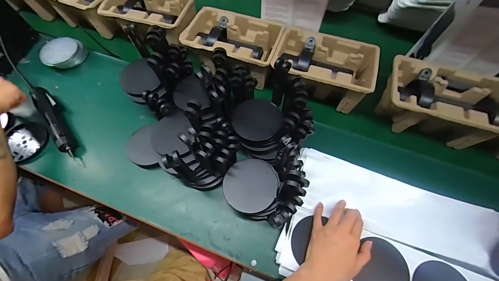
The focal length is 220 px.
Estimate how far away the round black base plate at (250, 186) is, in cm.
40.9
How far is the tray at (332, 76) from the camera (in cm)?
54.4
